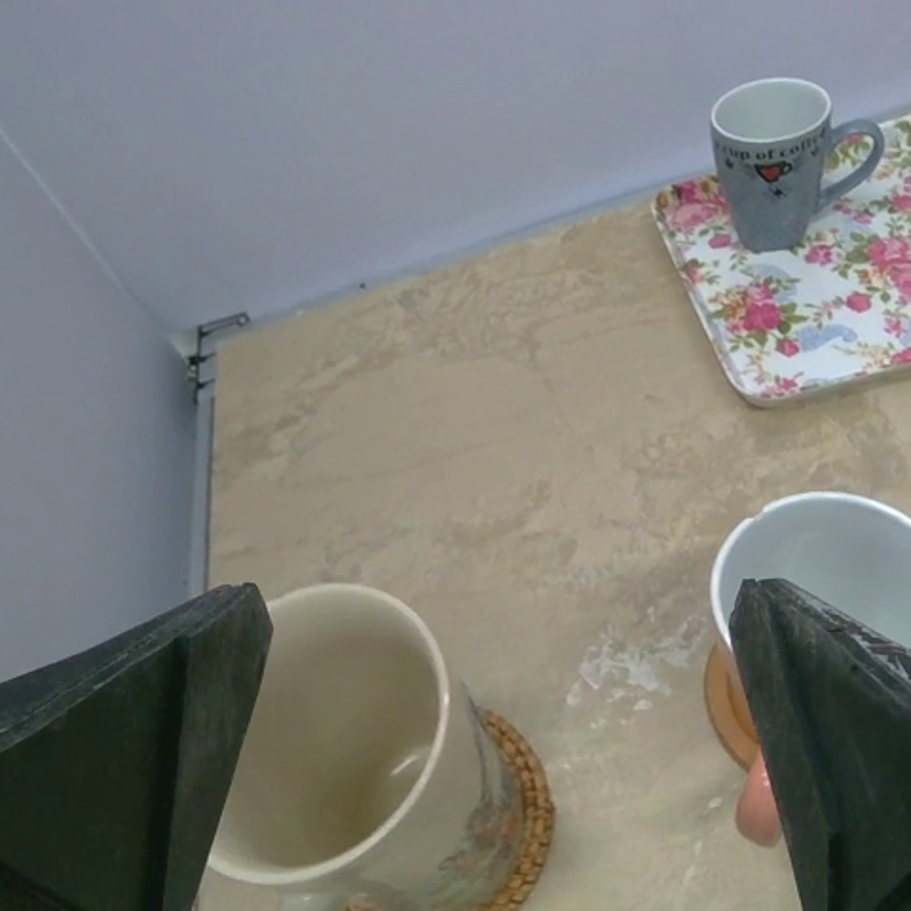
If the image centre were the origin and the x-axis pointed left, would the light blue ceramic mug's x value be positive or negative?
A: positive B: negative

B

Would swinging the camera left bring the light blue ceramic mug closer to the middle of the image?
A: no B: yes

A

